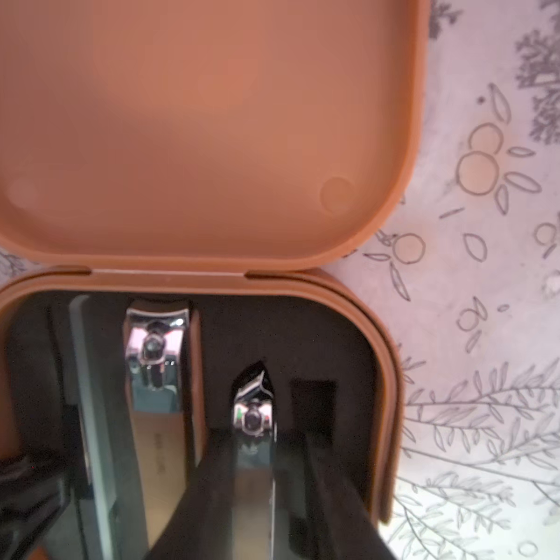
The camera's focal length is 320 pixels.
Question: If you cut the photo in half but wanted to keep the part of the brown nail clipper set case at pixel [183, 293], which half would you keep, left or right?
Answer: left

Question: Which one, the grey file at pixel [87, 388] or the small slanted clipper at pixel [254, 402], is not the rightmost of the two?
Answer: the grey file

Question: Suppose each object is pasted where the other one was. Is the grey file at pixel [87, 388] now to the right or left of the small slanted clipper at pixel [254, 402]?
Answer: right

